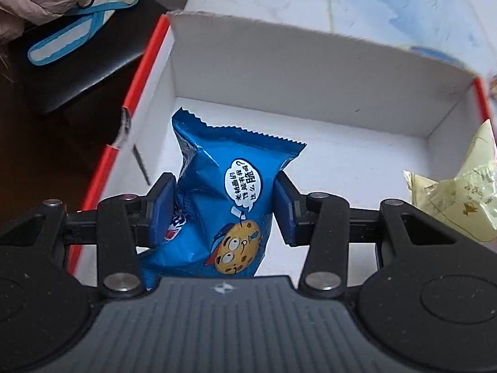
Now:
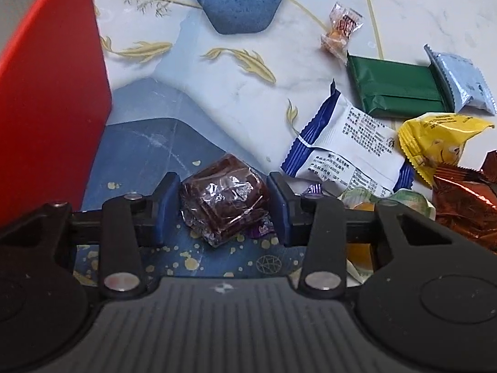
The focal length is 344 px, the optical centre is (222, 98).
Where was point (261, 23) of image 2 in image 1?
hidden
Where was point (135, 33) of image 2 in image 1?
hidden
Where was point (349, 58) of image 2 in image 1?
out of view
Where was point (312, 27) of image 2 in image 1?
hidden
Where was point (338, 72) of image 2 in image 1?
out of view
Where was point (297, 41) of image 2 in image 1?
hidden
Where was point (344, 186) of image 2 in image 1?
out of view
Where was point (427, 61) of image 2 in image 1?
out of view
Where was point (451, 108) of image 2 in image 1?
out of view
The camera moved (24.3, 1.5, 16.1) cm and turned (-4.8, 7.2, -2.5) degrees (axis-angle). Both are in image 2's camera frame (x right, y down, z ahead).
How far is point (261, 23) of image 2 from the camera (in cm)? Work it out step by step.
Same point in image 1: hidden, so can't triangulate
Depth by eye ≈ 25.0 cm
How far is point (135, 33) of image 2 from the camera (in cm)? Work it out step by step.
Same point in image 1: hidden, so can't triangulate
Depth by eye ≈ 22.7 cm
